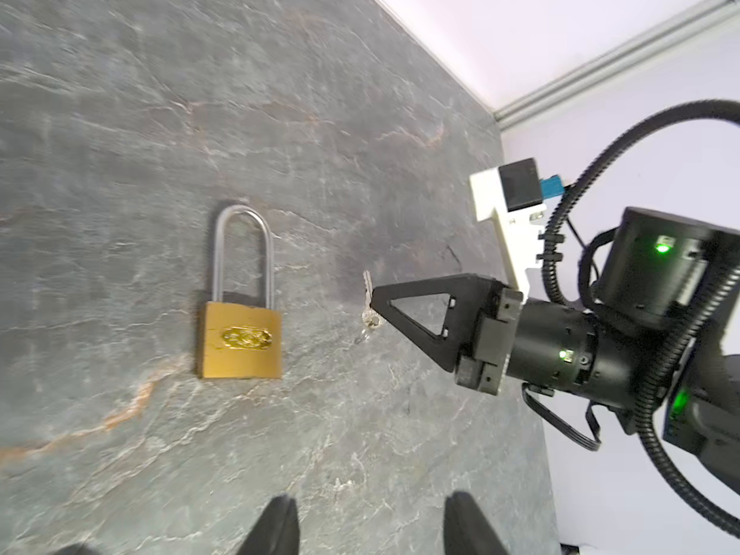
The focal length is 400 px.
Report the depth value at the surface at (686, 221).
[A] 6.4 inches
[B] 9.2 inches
[B]

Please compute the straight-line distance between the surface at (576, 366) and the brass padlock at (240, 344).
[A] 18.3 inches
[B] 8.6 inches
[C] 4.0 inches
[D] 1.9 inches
[B]

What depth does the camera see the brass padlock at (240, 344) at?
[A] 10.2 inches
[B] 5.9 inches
[A]

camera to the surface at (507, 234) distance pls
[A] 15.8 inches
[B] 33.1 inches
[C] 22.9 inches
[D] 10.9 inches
[D]

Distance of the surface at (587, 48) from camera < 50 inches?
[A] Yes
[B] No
[A]

